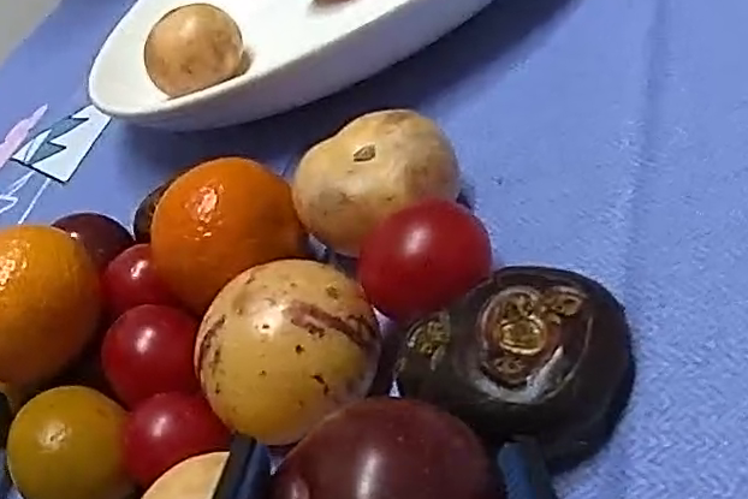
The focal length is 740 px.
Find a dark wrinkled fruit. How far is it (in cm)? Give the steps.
Location: (528, 355)
Opposite edges: (441, 310), (625, 402)
Size in pixels = sqrt((625 - 441)^2 + (402 - 310)^2) = 206 px
True size ≈ 4.2 cm
Depth = focal length * true size / size in pixels = 740 * 4.2 / 206 = 15.1 cm
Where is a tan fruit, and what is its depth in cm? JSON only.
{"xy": [188, 485], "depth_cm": 14.0}
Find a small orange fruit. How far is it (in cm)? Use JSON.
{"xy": [28, 284], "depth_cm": 18.2}
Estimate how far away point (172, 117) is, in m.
0.26
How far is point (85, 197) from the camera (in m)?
0.33
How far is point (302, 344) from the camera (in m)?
0.16
